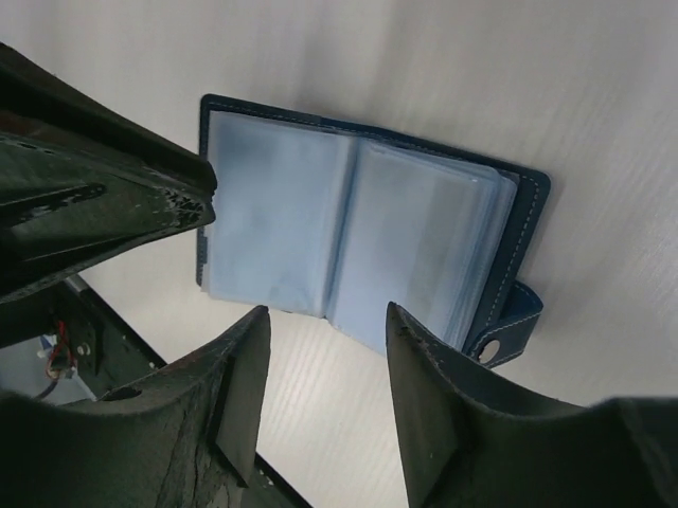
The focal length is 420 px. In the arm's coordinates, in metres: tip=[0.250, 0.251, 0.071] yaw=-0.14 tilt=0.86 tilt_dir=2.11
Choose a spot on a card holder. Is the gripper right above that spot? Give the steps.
Card holder: pixel (510, 307)
Spot straight below the gripper: (390, 283)
Offset right in the picture ≈ 0.050 m
Offset up in the picture ≈ -0.002 m
Picture right, in the arm's axes = (cos(yaw), sin(yaw)) = (cos(-0.14), sin(-0.14)) = (0.990, -0.140)
Picture up, in the arm's axes = (-sin(yaw), cos(yaw)) = (0.140, 0.990)
Move = offset right * picture right + offset up * picture up = 0.050 * (0.990, -0.140) + (-0.002) * (0.140, 0.990) = (0.049, -0.009) m
Goal = tip + move = (0.250, 0.251) + (0.049, -0.009) = (0.299, 0.242) m
Length of the move = sqrt(0.049^2 + (-0.009)^2) = 0.050 m
Lined up (within 0.02 m)? 0.050 >= 0.02, so no
